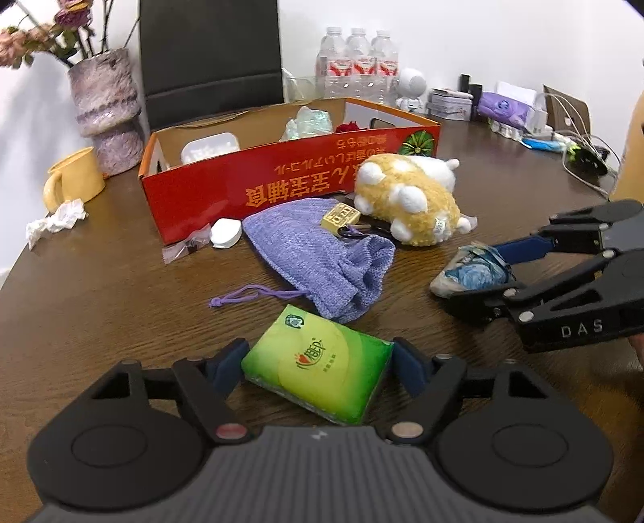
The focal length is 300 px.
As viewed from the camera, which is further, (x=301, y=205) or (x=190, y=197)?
(x=301, y=205)

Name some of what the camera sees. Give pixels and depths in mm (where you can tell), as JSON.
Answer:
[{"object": "purple knitted drawstring pouch", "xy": [317, 250], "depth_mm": 198}, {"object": "green tissue pack", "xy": [322, 368], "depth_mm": 136}, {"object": "crumpled clear wrapper", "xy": [307, 120]}, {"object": "black carabiner", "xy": [349, 233], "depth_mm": 228}, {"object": "white oval case", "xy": [226, 233], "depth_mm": 244}, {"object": "brown wood-grain worktop", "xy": [120, 305], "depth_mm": 199}]

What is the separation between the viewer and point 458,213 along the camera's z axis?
0.710 feet

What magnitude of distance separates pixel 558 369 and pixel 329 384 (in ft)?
0.497

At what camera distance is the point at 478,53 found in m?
0.657

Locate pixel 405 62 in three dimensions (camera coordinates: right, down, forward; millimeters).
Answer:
(221, -540, 628)

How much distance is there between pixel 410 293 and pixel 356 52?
1.984 ft

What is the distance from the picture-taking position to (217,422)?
0.204 ft

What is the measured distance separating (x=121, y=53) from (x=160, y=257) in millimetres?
432

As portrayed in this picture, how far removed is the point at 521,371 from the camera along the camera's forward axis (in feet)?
0.251

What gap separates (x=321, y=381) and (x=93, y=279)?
23.6cm

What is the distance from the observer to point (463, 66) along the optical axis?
2.218ft

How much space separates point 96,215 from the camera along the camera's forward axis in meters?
0.327

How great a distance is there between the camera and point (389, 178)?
0.764 ft

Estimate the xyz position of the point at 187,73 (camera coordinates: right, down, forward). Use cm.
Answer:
(-23.0, -33.8, 40.1)

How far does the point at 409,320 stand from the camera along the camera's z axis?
7.21 inches

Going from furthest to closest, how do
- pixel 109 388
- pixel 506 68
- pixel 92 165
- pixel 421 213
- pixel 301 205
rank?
pixel 506 68 → pixel 92 165 → pixel 301 205 → pixel 421 213 → pixel 109 388

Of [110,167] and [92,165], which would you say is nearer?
[92,165]
